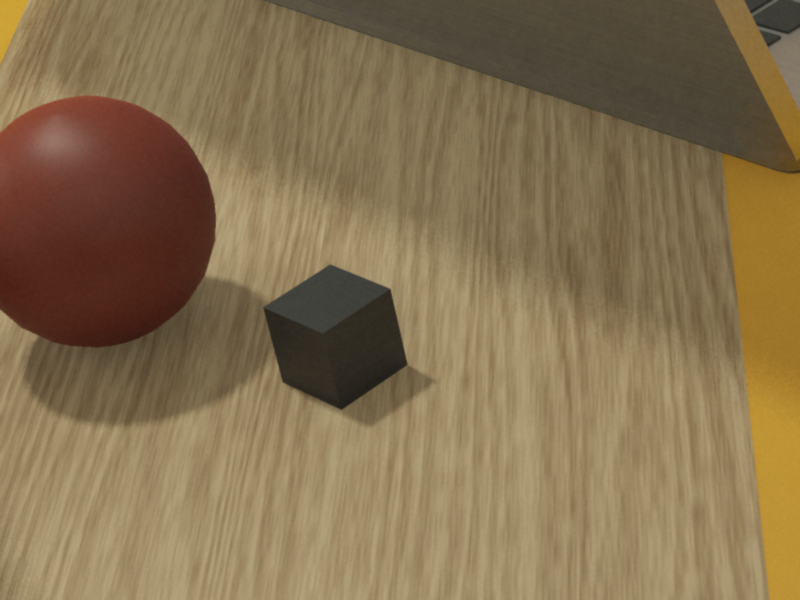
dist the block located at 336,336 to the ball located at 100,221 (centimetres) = 6.8
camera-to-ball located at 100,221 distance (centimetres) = 61.0
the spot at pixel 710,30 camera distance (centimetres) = 62.4
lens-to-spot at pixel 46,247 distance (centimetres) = 61.1
